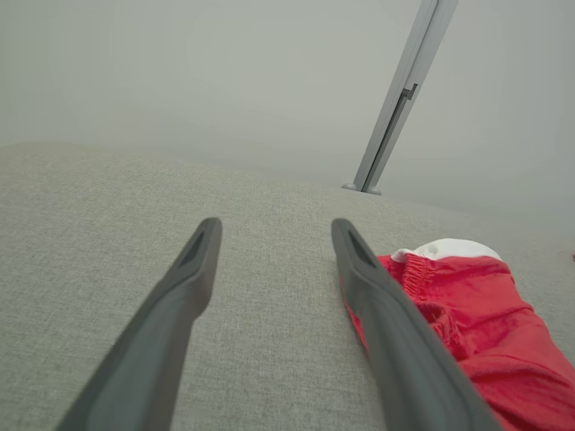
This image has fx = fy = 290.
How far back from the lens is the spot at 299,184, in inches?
The depth is 17.4 inches.
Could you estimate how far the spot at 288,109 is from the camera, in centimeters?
Depth: 66.1 centimeters.
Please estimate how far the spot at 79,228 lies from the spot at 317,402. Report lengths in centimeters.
About 24.8 centimeters apart.
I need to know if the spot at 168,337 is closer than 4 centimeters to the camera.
no
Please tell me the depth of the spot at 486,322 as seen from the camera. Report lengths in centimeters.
Approximately 21.9 centimeters.
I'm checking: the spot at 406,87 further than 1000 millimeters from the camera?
no
